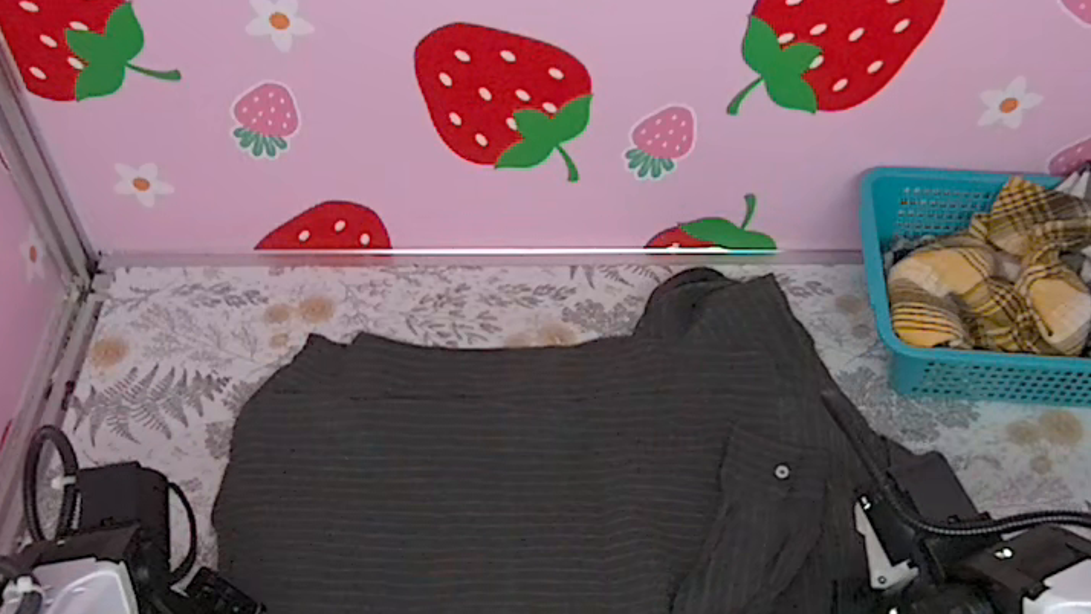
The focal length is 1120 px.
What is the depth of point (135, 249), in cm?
126.2
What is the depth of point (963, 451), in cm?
107.4
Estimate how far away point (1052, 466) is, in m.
1.068
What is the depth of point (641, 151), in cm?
117.2
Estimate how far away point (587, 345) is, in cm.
115.5
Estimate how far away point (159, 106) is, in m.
1.108
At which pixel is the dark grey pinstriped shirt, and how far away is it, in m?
(659, 539), 0.932 m
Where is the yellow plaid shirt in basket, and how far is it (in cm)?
(1010, 280), 107.8 cm
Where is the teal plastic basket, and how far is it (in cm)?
(896, 203), 119.0 cm
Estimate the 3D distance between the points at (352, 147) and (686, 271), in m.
0.379
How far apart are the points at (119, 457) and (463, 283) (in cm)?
39.2
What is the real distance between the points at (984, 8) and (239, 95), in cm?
72.9
